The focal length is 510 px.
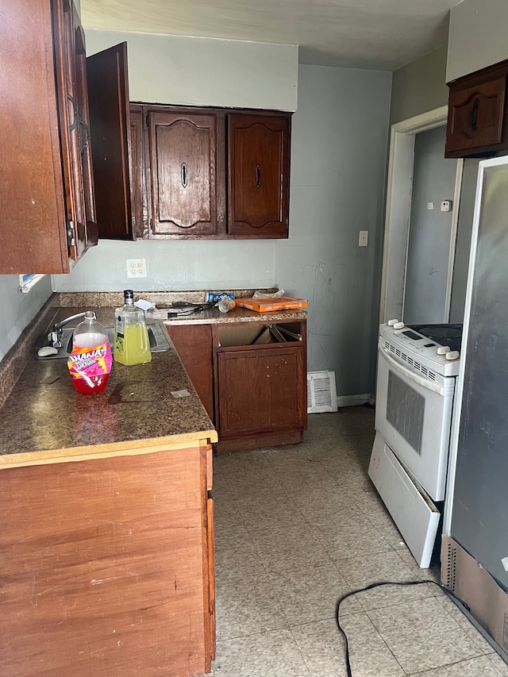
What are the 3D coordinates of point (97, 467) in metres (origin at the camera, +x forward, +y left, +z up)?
(1.33, 0.41, -0.33)

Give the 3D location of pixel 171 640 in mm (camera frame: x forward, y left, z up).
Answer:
(1463, 237, -864)

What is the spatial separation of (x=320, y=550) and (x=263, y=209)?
6.51 ft

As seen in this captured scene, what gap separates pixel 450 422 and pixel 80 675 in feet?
4.79

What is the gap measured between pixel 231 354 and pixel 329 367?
1114mm

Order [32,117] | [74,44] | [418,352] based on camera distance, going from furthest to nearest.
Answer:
[418,352], [74,44], [32,117]

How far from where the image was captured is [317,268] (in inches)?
144

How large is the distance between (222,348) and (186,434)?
1629 millimetres

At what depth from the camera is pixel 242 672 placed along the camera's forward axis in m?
1.62

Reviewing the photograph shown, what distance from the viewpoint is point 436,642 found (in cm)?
174

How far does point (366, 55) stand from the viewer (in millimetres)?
3189

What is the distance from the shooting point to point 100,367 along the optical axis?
163cm

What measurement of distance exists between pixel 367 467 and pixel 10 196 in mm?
2449

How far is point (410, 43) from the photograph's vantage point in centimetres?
296

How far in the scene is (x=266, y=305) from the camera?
3100 millimetres

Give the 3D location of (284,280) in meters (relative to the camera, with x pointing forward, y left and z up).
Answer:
(3.60, -0.22, 0.41)

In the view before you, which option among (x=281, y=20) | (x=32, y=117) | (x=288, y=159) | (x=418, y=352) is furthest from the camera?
(x=288, y=159)

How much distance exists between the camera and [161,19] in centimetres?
261

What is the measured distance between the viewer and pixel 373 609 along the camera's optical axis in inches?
74.5

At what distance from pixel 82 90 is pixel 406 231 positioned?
2588mm

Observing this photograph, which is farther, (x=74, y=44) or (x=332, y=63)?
(x=332, y=63)

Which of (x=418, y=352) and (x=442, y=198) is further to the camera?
(x=442, y=198)

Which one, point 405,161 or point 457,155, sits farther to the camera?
point 405,161
